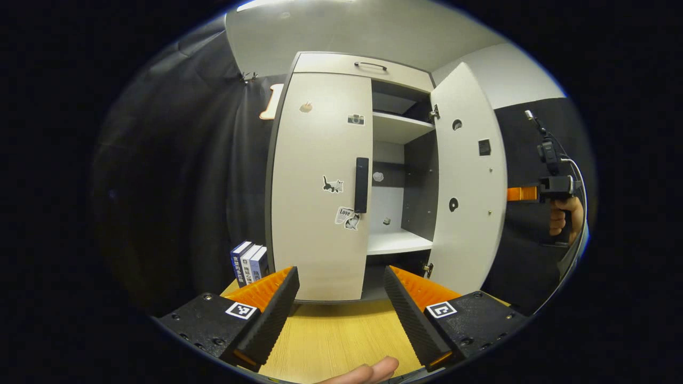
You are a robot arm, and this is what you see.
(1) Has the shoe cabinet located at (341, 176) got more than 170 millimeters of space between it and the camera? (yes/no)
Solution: Yes.
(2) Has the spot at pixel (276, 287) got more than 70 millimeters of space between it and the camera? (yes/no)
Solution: Yes.
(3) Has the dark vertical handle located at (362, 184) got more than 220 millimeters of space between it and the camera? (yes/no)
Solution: Yes.
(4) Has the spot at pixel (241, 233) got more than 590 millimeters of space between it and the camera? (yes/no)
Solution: Yes.
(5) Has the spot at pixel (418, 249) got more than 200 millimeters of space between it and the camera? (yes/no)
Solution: Yes.
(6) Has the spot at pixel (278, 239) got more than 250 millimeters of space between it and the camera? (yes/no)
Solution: Yes.
